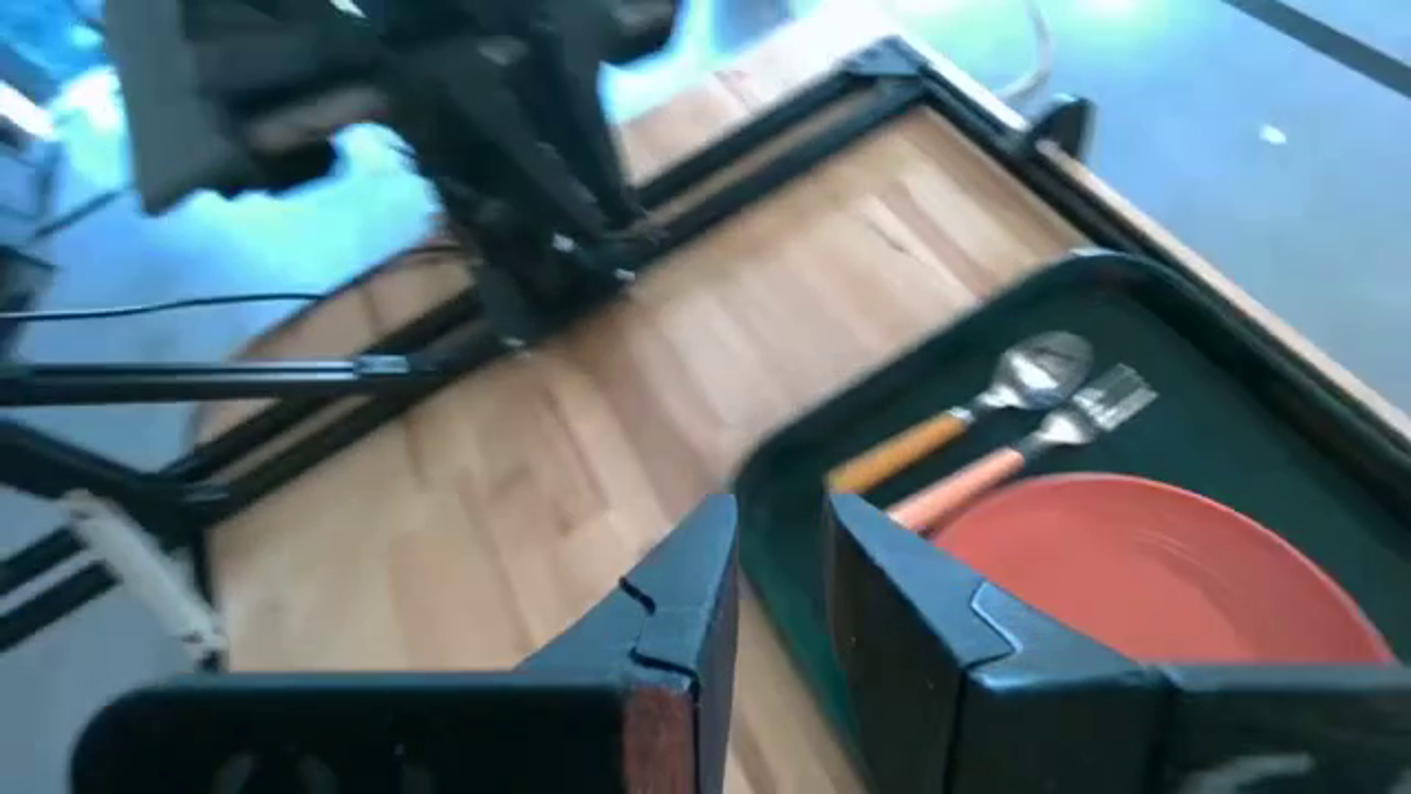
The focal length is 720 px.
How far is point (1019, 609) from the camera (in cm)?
6.9
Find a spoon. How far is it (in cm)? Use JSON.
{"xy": [1041, 371], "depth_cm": 47.7}
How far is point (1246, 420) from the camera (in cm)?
44.3
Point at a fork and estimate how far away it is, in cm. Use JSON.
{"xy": [1118, 393], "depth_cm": 47.1}
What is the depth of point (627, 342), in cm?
59.3
